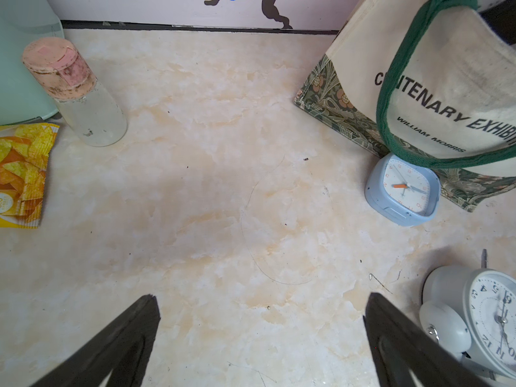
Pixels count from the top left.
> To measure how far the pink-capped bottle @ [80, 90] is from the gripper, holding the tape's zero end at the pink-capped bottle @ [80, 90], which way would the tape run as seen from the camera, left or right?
Right
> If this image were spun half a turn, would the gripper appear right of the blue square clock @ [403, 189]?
Yes
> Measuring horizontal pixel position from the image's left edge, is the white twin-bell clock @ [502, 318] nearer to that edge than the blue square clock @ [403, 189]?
No
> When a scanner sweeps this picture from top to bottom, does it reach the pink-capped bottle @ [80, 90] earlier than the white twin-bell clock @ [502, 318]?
Yes
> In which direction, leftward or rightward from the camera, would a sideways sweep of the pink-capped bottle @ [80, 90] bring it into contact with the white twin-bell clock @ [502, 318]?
Rightward
